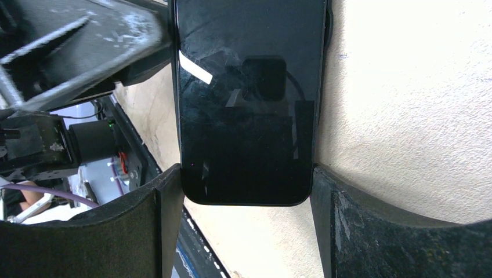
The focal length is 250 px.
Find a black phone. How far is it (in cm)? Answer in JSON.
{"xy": [248, 60], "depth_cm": 12.2}
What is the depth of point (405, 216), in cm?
7.3
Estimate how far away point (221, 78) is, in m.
0.124
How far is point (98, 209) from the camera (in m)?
0.084
